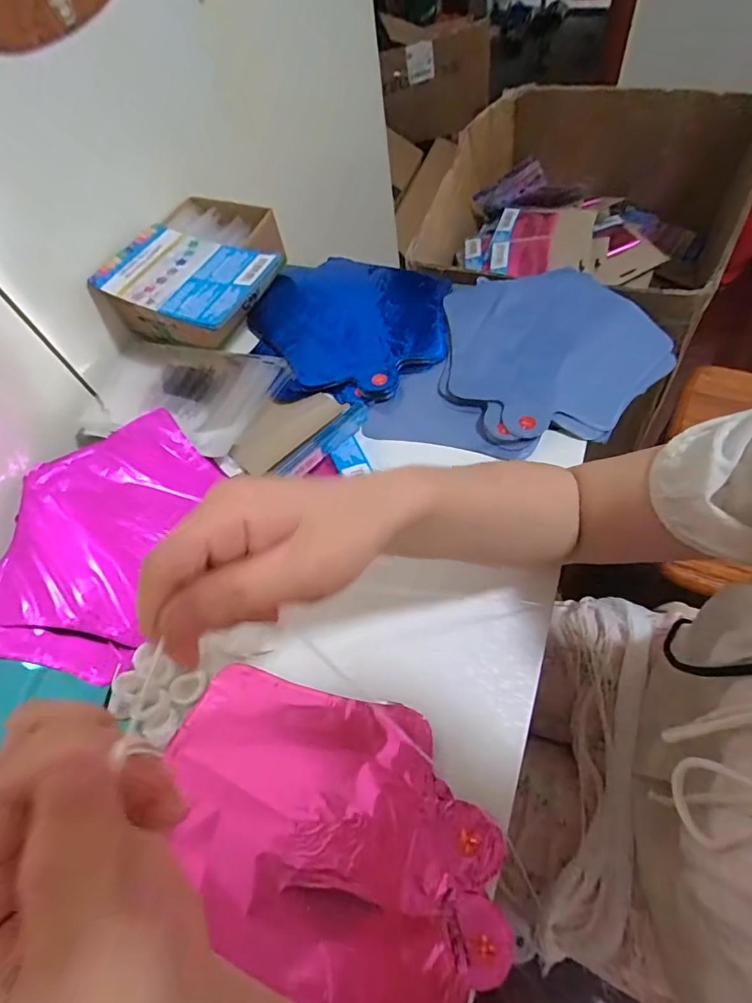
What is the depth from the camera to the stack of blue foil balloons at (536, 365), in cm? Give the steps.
Opposite edges: (369, 409), (675, 364)
True size across the view ~ 32.2 cm
Apparent size = sqrt((675 - 369)**2 + (409 - 364)**2) = 309 px
Focal length ~ 490 px
Distance from the camera = focal length * true size / apparent size = 490 * 32.2 / 309 = 51.1 cm
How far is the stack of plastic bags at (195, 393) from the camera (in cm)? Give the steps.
Opposite edges: (100, 370), (267, 399)
True size across the view ~ 18.8 cm
Apparent size = sqrt((267 - 100)**2 + (399 - 370)**2) = 169 px
Distance from the camera = focal length * true size / apparent size = 490 * 18.8 / 169 = 54.5 cm
